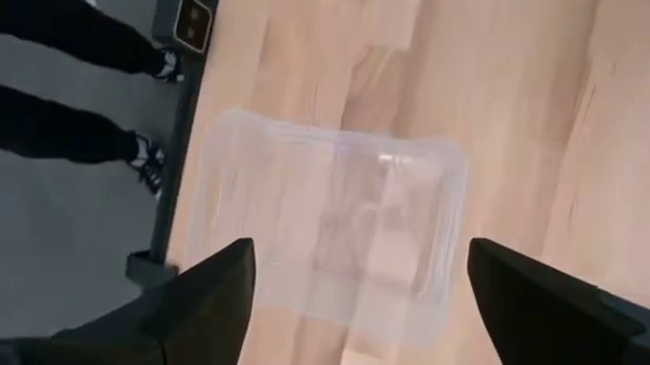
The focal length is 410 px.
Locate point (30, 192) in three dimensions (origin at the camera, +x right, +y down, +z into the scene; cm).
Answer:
(-105.9, 3.6, 145.6)

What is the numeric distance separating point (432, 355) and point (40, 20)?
0.964m

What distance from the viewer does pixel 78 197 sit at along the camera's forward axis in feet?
4.597

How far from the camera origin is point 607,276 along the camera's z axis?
30.9 centimetres

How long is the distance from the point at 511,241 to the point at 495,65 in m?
0.145

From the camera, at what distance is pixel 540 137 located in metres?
0.323

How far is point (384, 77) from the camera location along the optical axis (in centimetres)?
35.7

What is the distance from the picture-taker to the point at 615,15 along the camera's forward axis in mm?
311

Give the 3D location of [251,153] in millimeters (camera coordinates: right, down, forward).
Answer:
(-70, -28, 388)

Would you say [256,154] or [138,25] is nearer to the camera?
[256,154]

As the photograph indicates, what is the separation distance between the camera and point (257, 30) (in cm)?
38.9

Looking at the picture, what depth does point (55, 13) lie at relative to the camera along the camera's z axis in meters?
0.856

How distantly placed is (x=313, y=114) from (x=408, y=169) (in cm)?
10.0

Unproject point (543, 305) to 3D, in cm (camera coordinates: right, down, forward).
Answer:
(4.1, 2.3, 7.5)

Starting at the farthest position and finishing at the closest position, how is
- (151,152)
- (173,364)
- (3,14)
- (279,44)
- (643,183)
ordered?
(151,152) → (3,14) → (279,44) → (643,183) → (173,364)

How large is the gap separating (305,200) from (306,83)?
10.8 cm

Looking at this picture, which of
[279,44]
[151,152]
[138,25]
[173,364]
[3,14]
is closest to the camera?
[173,364]

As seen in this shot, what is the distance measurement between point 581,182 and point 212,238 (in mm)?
327

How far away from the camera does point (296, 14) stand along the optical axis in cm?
37.9

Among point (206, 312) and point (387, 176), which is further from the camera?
point (387, 176)

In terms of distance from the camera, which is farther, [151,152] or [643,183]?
[151,152]

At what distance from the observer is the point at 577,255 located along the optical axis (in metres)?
0.314

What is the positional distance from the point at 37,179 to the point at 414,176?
61.50 inches
